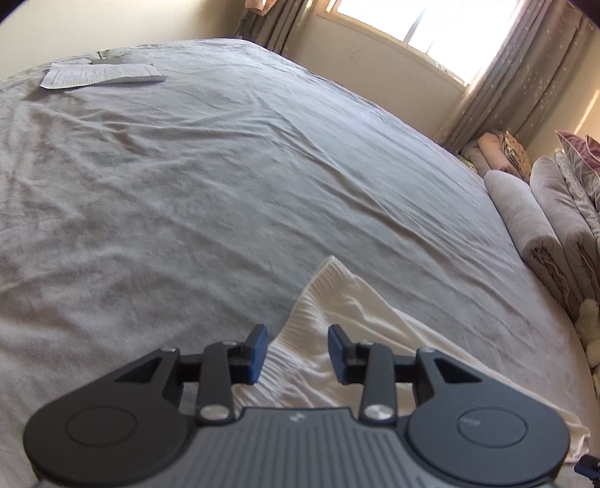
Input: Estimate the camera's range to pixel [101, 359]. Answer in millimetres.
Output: 123 mm
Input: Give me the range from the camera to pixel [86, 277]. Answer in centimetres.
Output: 15.0 cm
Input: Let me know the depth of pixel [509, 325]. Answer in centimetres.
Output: 34.2 cm
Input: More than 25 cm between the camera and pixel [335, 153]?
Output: yes
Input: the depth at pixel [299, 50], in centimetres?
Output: 186.5 cm
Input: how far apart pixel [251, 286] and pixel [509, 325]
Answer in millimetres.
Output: 404 mm
